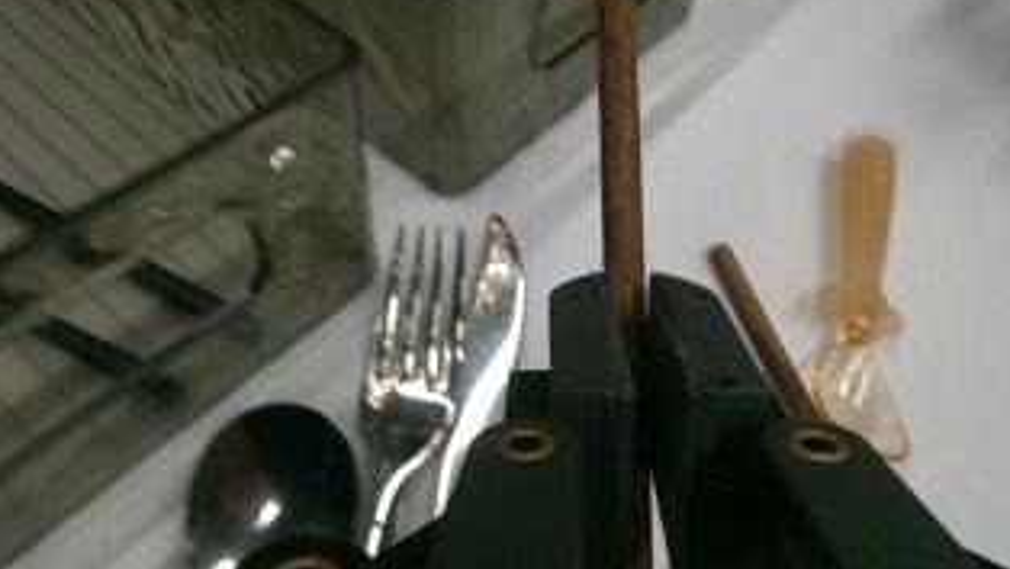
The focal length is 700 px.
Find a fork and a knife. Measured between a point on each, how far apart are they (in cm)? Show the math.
Fork: at (406, 403), depth ≈ 18.0 cm
Knife: at (493, 319), depth ≈ 19.9 cm
Gap in the image plane ≈ 2.9 cm
Depth gap = 19.9 - 18.0 = 1.9 cm
Total distance = sqrt(gap in the image plane^2 + depth gap^2) = sqrt(2.9^2 + 1.9^2) = 3.5 cm
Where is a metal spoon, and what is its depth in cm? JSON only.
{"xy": [275, 480], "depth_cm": 14.9}
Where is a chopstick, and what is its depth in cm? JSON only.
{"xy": [744, 297], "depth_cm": 21.5}
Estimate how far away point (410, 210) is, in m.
0.218
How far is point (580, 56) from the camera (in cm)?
23.0
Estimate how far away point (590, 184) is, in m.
0.235
